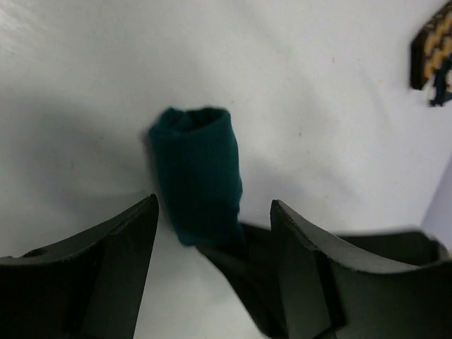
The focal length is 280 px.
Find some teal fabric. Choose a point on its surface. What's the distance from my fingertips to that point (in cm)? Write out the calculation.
Where the fingertips would meet: pixel (214, 204), depth ≈ 14.9 cm
Teal fabric: pixel (195, 148), depth ≈ 14.7 cm
Forward = object depth − fingertip depth = 14.7 − 14.9 = -0.2 cm
Right of the fingertips ≈ -1.0 cm
Down from the fingertips ≈ -3.0 cm
Distance = √(forward² + right² + down²) = √((-0.2)² + (-1.0)² + (-3.0)²) = 3.2 cm
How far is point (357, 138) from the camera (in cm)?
32.9
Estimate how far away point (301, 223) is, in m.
0.107
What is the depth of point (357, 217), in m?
0.397
